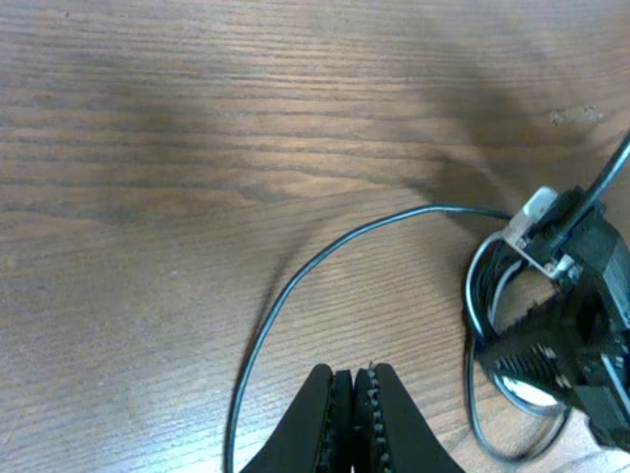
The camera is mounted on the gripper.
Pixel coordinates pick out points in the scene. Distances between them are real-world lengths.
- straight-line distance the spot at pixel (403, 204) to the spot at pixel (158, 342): 189 millimetres.
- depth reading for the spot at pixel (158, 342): 244 millimetres.
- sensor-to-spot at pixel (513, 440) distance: 300 millimetres.
